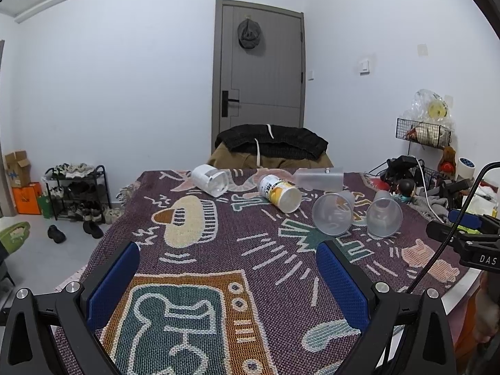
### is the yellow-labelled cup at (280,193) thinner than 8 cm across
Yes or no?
yes

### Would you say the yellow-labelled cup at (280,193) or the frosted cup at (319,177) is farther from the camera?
the frosted cup

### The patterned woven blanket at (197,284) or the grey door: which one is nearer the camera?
the patterned woven blanket

